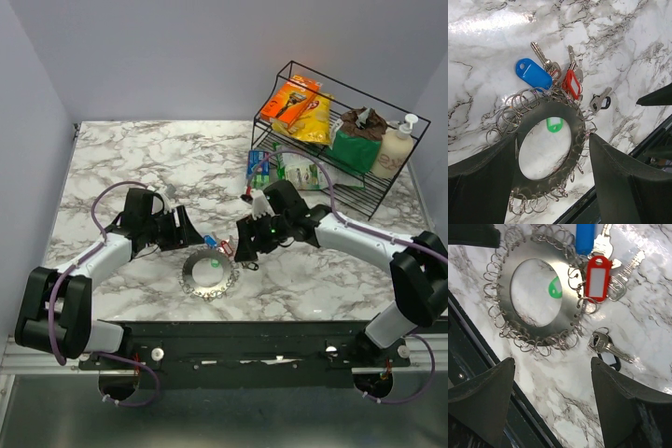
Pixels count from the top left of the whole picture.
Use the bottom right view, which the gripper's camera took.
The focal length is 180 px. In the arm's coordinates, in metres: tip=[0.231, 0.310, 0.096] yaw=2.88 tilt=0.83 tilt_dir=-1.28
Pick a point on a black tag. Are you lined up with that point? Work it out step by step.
Black tag: at (609, 359)
Going straight down, the gripper lands at: (587, 342)
Error right in the image ≈ 0.027 m
Error up in the image ≈ -0.019 m
Image right, in the arm's axes = (cos(yaw), sin(yaw)) = (cos(2.88), sin(2.88)) = (-0.966, 0.259)
Image up, in the arm's axes = (-sin(yaw), cos(yaw)) = (-0.259, -0.966)
Move = error right × image right + error up × image up = 0.027 × (-0.966, 0.259) + (-0.019) × (-0.259, -0.966) = (-0.021, 0.025) m
Target = tip + move = (0.231, 0.310) + (-0.021, 0.025) = (0.210, 0.335) m
Distance to move = √((-0.021)² + 0.025²) = 0.033 m
Lined up (within 0.02 m)? 0.033 ≥ 0.02, so no
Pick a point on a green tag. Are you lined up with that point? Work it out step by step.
Green tag: at (555, 288)
Going straight down, the gripper lands at: (587, 342)
Error right in the image ≈ -0.041 m
Error up in the image ≈ 0.064 m
Image right, in the arm's axes = (cos(yaw), sin(yaw)) = (cos(2.88), sin(2.88)) = (-0.966, 0.259)
Image up, in the arm's axes = (-sin(yaw), cos(yaw)) = (-0.259, -0.966)
Move = error right × image right + error up × image up = -0.041 × (-0.966, 0.259) + 0.064 × (-0.259, -0.966) = (0.023, -0.072) m
Target = tip + move = (0.231, 0.310) + (0.023, -0.072) = (0.254, 0.238) m
Distance to move = √(0.023² + (-0.072)²) = 0.076 m
Lined up (within 0.02 m)? 0.076 ≥ 0.02, so no
